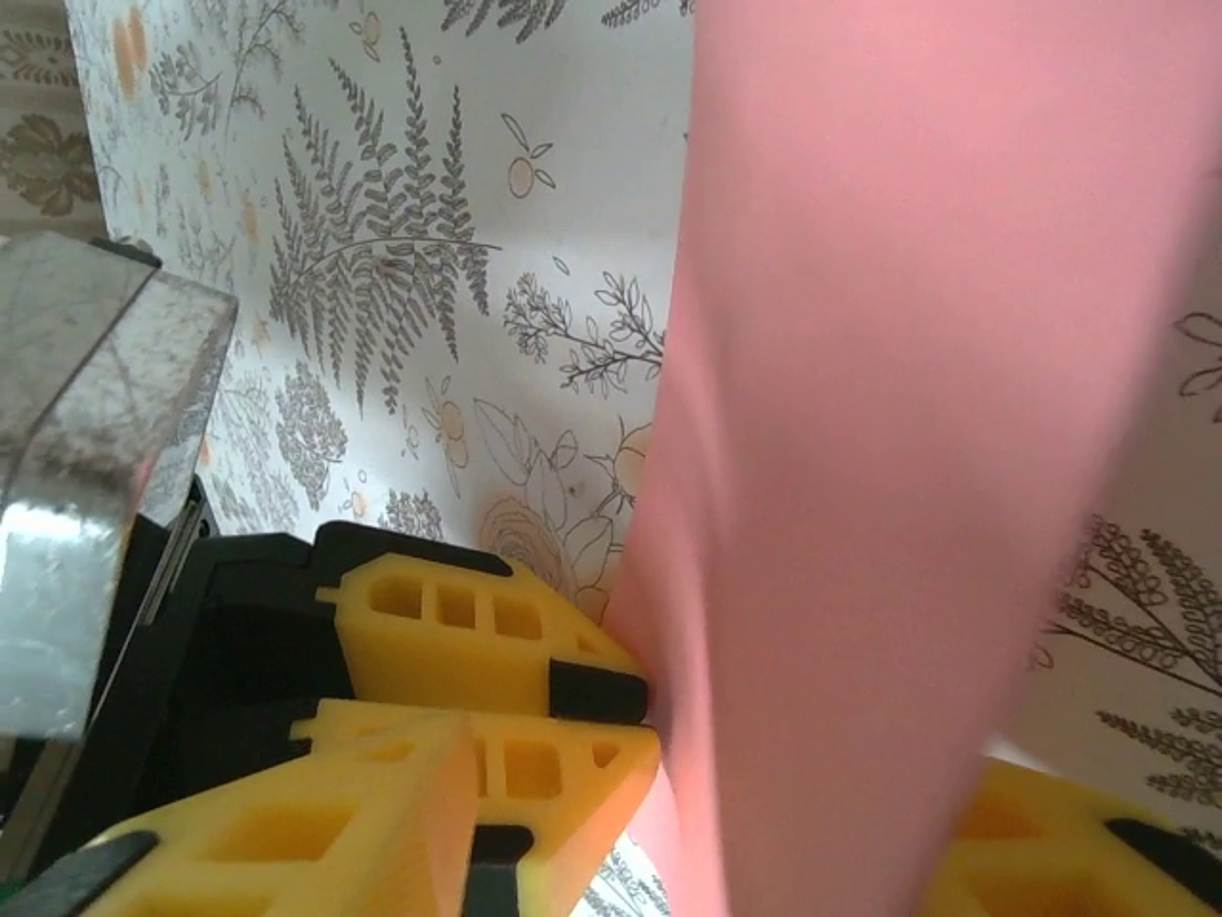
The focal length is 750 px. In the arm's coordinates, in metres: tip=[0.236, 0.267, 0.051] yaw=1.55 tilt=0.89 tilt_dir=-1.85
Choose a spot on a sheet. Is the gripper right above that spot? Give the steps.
Sheet: pixel (898, 383)
Going straight down, the gripper lands at: (764, 669)
Gap right in the picture ≈ 0.015 m
Gap up in the picture ≈ 0.043 m
Picture right, in the arm's axes = (cos(yaw), sin(yaw)) = (cos(1.55), sin(1.55)) = (0.021, 1.000)
Picture up, in the arm's axes = (-sin(yaw), cos(yaw)) = (-1.000, 0.021)
Move = gap right × picture right + gap up × picture up = 0.015 × (0.021, 1.000) + 0.043 × (-1.000, 0.021) = (-0.043, 0.016) m
New position = tip + move = (0.236, 0.267) + (-0.043, 0.016) = (0.193, 0.283) m
Length of the move = √((-0.043)² + 0.016²) = 0.046 m
Lined up (within 0.02 m)? 0.046 ≥ 0.02, so no
